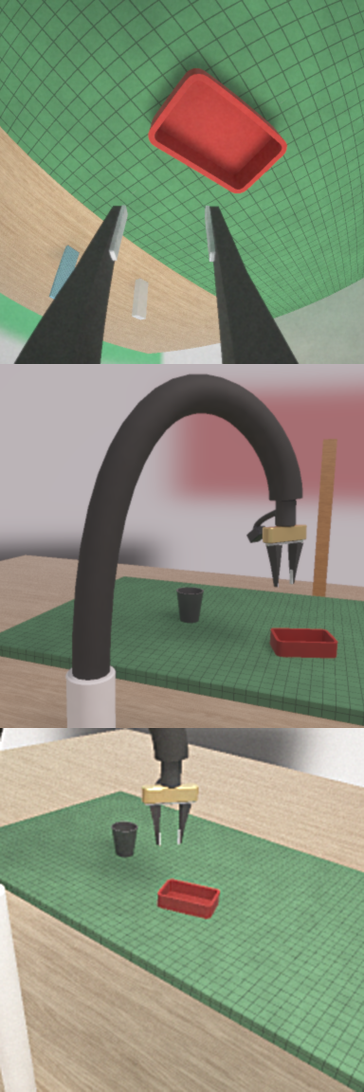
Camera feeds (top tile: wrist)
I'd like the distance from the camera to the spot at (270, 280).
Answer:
Approx. 48.7cm.
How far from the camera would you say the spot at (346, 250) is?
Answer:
Approx. 43.6cm.
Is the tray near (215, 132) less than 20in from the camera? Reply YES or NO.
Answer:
YES.
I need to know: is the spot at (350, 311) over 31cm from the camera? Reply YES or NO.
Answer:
YES.
